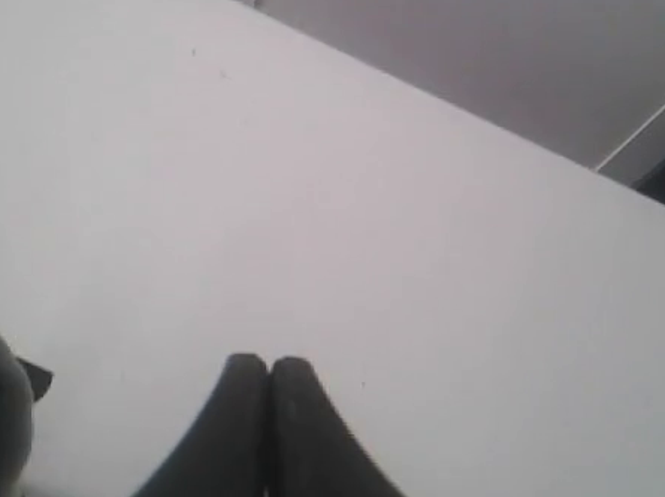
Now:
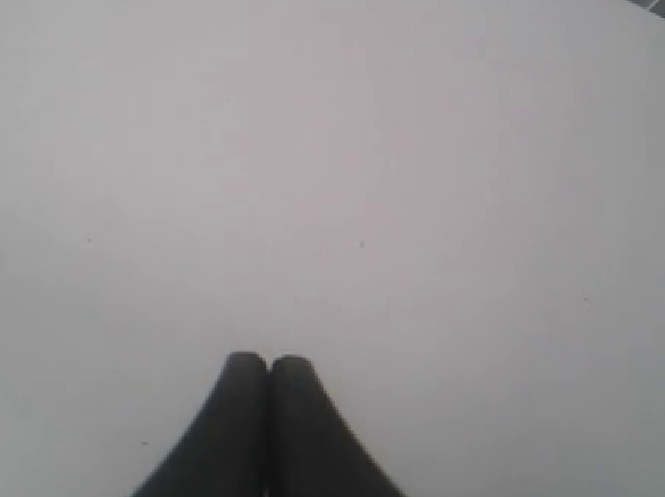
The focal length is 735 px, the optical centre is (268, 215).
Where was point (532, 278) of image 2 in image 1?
[527, 413]
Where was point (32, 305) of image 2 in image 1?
[81, 433]
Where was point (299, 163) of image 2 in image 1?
[317, 304]
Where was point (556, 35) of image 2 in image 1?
[538, 191]
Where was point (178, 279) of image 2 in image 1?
hidden
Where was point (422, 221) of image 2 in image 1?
[426, 358]
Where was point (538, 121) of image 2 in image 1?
[526, 268]
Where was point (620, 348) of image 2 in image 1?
[609, 480]
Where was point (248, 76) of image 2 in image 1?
[272, 226]
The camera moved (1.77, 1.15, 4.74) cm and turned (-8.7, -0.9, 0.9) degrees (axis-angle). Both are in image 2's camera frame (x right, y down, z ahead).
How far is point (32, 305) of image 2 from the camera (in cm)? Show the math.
Match in image 1: (81, 433)
Lens distortion: small
With the camera's turn undone = (81, 433) rotated by (8.7, 0.9, -0.9) degrees = (102, 318)
Disparity in x = 102 − 32 = 70 px
Pixels from centre = 102 − 268 = -166 px
Depth = (focal length × move right − pixels from centre × move ahead) ÷ disparity = (735 × 1.77 − (-166) × 4.74) ÷ 70 = (1300.95 − (-786.84)) ÷ 70 = 2087.79 ÷ 70 = 29.8 cm
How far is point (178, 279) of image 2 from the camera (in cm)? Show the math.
Match in image 1: hidden, so can't triangulate
Estimated depth ≈ 31.3 cm
